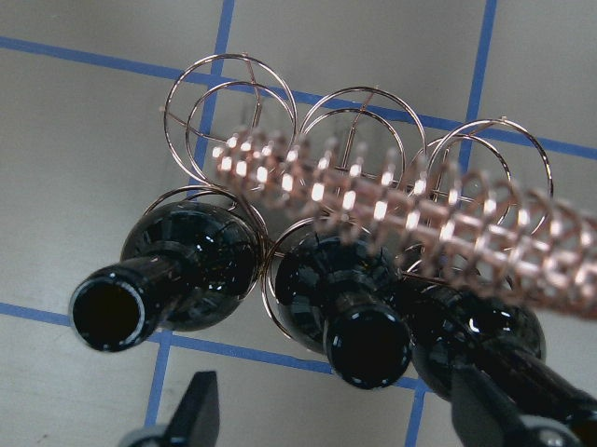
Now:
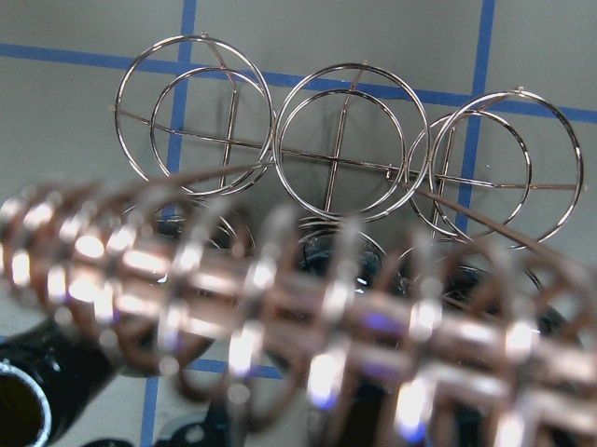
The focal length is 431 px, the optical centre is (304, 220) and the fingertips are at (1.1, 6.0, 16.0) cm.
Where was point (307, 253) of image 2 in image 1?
[319, 238]
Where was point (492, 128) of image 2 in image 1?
[480, 151]
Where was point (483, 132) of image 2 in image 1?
[473, 155]
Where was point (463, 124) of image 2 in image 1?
[456, 147]
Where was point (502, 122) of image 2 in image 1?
[489, 146]
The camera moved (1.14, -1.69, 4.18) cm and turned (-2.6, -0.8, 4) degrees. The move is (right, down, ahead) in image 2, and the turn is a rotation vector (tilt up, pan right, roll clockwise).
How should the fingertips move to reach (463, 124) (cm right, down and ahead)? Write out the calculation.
Match in image 1: (456, 147)
Lens distortion: small
Corrected for the turn = (456, 147) rotated by (2.6, 0.8, -4) degrees = (458, 115)
Parallax in y = 115 - 124 = -9 px, too small to triangulate
Estimated depth: about 34.4 cm
Right of the camera = (x - centre x) * depth / focal length = (463 - 304) * 34.4 / 431 = 12.7 cm
Down from the camera = (y - centre y) * depth / focal length = (124 - 220) * 34.4 / 431 = -7.7 cm
Offset = (right, down, depth) - fingertips = (12.7, -7.7, 34.4) - (1.1, 6.0, 16.0) = (11.6, -13.7, 18.4) cm
Would closing now pinch that exact spot? no
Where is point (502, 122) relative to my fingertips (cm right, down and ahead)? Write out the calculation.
Match in image 1: (489, 146)
Lens distortion: small
Corrected for the turn = (489, 146) rotated by (2.6, 0.8, -4) degrees = (492, 112)
Parallax in x = 492 - 502 = -10 px
Pixels from centre = 492 - 304 = 188 px
Depth = (focal length * move right - pixels from centre * move ahead) / parallax = (431 * 1.14 - 188 * 4.18) / (-10) = (491.34 - 785.84) / (-10) = -294.5 / (-10) = 29.4 cm
Right of the camera = (x - centre x) * depth / focal length = (502 - 304) * 29.4 / 431 = 13.5 cm
Down from the camera = (y - centre y) * depth / focal length = (122 - 220) * 29.4 / 431 = -6.7 cm
Offset = (right, down, depth) - fingertips = (13.5, -6.7, 29.4) - (1.1, 6.0, 16.0) = (12.4, -12.7, 13.4) cm
Would closing now pinch that exact spot? no
